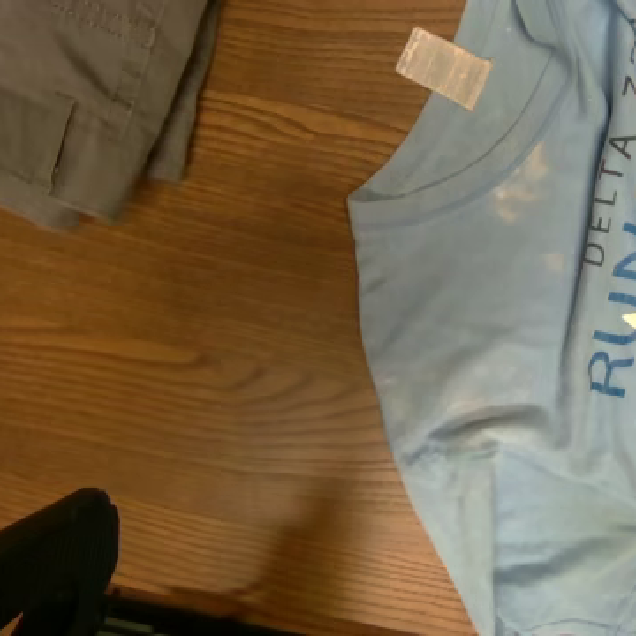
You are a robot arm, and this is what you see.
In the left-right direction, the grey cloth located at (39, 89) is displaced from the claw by 16.6 centimeters to the left.
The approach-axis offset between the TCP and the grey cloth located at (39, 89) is 21.7 centimeters.
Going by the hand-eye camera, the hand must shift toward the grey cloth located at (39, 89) up.
